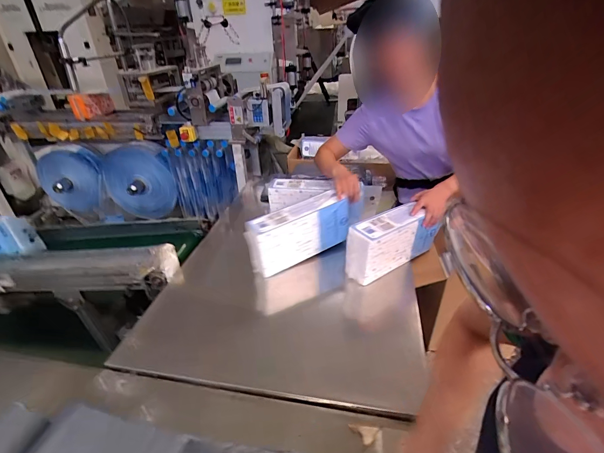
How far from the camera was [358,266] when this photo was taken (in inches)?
35.44

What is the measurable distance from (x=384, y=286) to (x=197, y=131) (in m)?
1.121

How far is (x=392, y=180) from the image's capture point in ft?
5.006

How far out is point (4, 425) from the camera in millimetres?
547

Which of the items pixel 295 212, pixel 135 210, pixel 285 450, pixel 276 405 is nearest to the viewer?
pixel 285 450

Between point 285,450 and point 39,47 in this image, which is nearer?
point 285,450

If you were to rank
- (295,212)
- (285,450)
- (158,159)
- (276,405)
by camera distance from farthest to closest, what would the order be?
(158,159) → (295,212) → (276,405) → (285,450)

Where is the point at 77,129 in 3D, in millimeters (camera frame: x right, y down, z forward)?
(-995, -432, 1453)

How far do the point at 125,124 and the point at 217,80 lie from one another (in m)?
0.464

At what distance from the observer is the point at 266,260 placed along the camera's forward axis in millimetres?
924

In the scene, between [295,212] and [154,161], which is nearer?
[295,212]

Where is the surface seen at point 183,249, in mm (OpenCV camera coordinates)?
(-380, 73, 1044)

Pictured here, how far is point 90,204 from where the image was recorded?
1.806 meters

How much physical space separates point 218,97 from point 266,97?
29.1 cm

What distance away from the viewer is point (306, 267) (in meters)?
1.036

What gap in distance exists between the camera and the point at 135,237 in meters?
1.177

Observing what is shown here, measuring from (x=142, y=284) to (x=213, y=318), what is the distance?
239mm

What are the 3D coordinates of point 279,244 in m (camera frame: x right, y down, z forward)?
(-0.065, 0.051, 0.922)

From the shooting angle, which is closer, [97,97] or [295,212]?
[295,212]

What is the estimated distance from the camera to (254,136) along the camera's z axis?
64.68 inches

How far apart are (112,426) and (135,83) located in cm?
125.4

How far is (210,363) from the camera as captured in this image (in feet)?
2.508

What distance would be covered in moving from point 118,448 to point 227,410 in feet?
0.633
